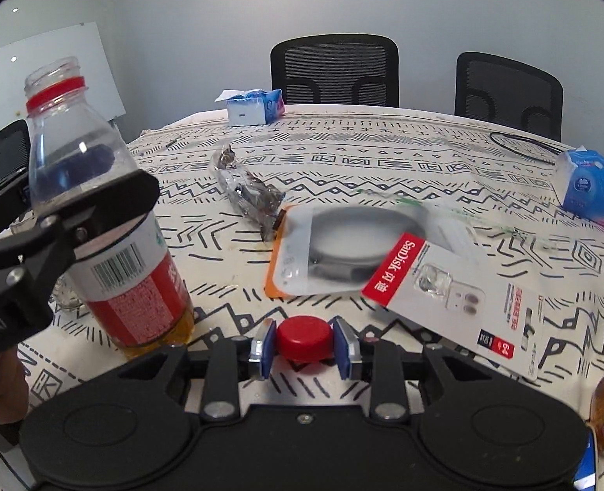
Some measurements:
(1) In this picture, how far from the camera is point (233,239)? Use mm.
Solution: approx. 273 mm
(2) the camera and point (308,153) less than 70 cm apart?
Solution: yes
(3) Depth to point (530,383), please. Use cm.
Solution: approx. 12.2 cm
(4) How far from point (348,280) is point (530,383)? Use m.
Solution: approx. 0.147 m
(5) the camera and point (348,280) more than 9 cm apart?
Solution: yes
